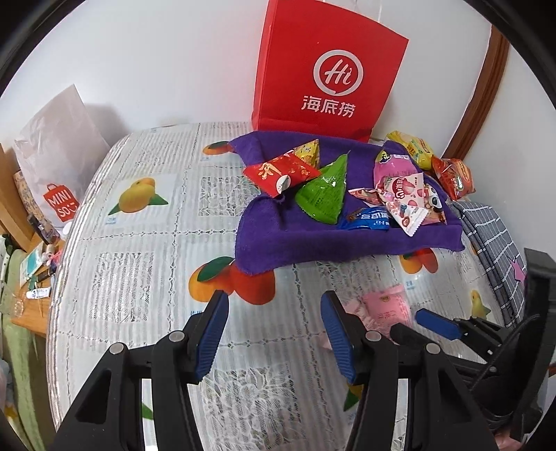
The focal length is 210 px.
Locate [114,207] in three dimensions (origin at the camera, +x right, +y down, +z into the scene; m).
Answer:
(-0.213, -0.044, 0.223)

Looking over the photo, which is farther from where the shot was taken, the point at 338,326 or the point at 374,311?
the point at 374,311

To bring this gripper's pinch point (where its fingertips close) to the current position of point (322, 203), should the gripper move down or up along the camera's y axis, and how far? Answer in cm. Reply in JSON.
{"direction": "up", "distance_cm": 7.8}

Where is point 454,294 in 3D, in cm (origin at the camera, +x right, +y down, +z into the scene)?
(26.4, 7.8, 22.3)

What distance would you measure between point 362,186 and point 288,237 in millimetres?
194

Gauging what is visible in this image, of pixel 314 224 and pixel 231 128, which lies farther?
pixel 231 128

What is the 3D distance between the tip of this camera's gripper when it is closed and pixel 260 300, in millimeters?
65

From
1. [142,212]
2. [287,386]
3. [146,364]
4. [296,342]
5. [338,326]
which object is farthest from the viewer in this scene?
[142,212]

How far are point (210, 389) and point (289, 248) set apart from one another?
14.4 centimetres

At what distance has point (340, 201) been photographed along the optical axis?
23.4 centimetres

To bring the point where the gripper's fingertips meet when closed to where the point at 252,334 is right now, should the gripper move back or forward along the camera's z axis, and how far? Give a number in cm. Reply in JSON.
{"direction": "forward", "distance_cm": 4.1}

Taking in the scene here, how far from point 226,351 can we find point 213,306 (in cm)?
8.5

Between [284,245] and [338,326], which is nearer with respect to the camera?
[338,326]

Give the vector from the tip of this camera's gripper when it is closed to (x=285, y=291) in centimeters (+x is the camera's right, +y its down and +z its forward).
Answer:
(1.1, 1.3, 6.8)

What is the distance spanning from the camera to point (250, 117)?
1.302 ft

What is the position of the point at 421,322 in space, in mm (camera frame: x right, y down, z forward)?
(154, 85, 172)

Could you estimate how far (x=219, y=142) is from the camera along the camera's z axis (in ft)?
1.112

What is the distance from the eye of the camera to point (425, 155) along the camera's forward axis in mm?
392

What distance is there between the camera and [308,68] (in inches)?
9.18

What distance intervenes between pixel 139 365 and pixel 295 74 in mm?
356

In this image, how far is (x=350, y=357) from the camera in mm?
68

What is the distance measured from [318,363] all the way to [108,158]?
0.447 metres

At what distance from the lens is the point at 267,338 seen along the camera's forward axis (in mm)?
172

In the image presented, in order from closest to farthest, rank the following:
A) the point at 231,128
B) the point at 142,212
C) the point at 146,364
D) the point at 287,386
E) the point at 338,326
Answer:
1. the point at 146,364
2. the point at 338,326
3. the point at 287,386
4. the point at 142,212
5. the point at 231,128

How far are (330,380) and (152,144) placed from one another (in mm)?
437

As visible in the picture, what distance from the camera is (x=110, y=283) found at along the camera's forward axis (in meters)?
0.170

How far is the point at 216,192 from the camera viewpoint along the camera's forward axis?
262 mm
